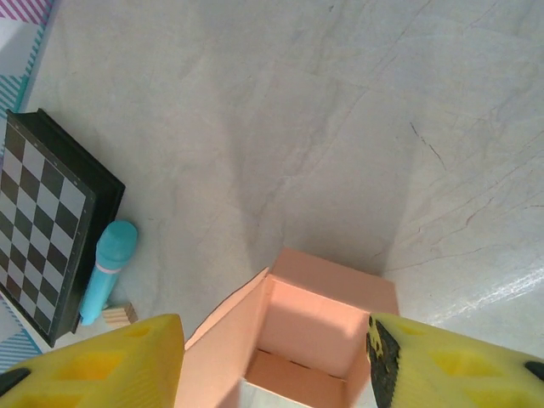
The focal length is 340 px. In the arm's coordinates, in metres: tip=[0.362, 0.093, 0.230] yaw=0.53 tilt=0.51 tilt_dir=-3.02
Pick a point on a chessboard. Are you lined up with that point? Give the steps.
Chessboard: pixel (59, 195)
Where the gripper would land: (389, 185)
Gap right in the image: about -0.397 m
Gap up in the image: about -0.037 m
Image right, in the arm's axes = (cos(yaw), sin(yaw)) = (cos(0.53), sin(0.53)) = (0.863, 0.506)
Image up, in the arm's axes = (-sin(yaw), cos(yaw)) = (-0.506, 0.863)
Move = gap right * image right + gap up * image up = -0.397 * (0.863, 0.506) + (-0.037) * (-0.506, 0.863) = (-0.324, -0.233) m
Goal = tip + move = (0.362, 0.093) + (-0.324, -0.233) = (0.038, -0.140) m
Distance to move = sqrt((-0.324)^2 + (-0.233)^2) = 0.399 m
Lined up (within 0.02 m)? 0.399 >= 0.02, so no
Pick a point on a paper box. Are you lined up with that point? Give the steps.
Paper box: pixel (287, 333)
Where the gripper would land: (389, 185)
Gap right in the image: about -0.088 m
Gap up in the image: about -0.162 m
Image right, in the arm's axes = (cos(yaw), sin(yaw)) = (cos(0.53), sin(0.53)) = (0.863, 0.506)
Image up, in the arm's axes = (-sin(yaw), cos(yaw)) = (-0.506, 0.863)
Move = gap right * image right + gap up * image up = -0.088 * (0.863, 0.506) + (-0.162) * (-0.506, 0.863) = (0.006, -0.184) m
Goal = tip + move = (0.362, 0.093) + (0.006, -0.184) = (0.368, -0.091) m
Distance to move = sqrt(0.006^2 + (-0.184)^2) = 0.184 m
Lined up (within 0.02 m)? 0.184 >= 0.02, so no
